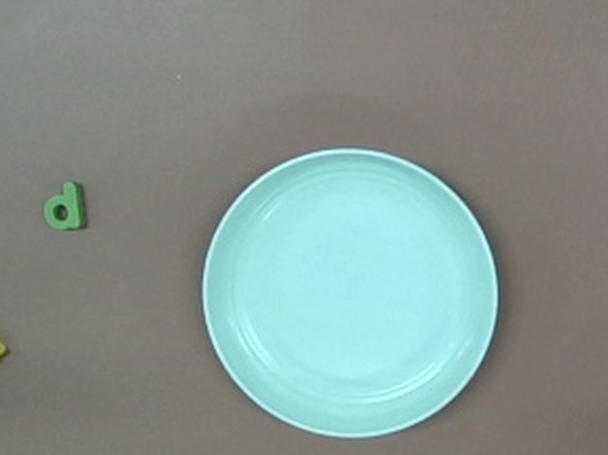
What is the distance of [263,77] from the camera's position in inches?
22.55

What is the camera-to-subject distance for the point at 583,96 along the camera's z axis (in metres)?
0.53

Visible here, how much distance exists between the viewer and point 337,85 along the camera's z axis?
564 millimetres

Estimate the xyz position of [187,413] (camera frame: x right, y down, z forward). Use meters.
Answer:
(-0.082, 0.135, 0.617)

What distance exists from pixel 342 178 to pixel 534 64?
0.15 meters

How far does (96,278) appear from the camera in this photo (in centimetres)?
61.5

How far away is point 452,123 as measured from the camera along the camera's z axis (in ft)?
1.81

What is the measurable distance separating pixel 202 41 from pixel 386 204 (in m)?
0.17

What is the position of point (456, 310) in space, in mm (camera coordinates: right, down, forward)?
(106, 57, 560)

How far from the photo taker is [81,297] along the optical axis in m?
0.62

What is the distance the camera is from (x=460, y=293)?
0.56m

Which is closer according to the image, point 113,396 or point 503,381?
point 503,381

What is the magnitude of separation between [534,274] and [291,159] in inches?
7.34

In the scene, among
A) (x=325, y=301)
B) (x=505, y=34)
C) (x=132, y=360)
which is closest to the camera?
(x=505, y=34)

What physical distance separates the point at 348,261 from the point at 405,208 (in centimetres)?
5.5

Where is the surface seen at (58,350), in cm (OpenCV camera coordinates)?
(-17.3, 8.8, 62.9)

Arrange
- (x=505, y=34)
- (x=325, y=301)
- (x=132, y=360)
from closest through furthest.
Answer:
(x=505, y=34)
(x=325, y=301)
(x=132, y=360)

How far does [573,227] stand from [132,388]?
336 mm

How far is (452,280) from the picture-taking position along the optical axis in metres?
0.56

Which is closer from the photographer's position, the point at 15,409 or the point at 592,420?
the point at 592,420

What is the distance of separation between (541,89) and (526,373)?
0.20 meters

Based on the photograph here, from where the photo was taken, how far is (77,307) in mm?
621
